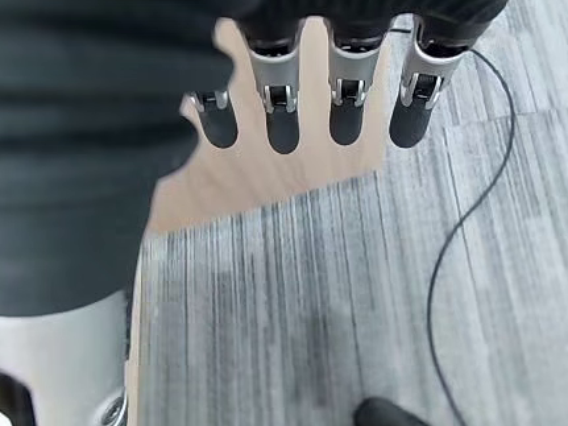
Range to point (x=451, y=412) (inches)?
about 21.4 in
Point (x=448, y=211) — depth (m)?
about 0.639 m
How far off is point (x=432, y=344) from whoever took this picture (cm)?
about 57.6 cm
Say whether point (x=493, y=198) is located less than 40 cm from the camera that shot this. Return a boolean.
false
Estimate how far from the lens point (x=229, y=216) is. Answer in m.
about 0.688 m
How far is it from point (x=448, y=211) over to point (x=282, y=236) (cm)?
about 25.3 cm
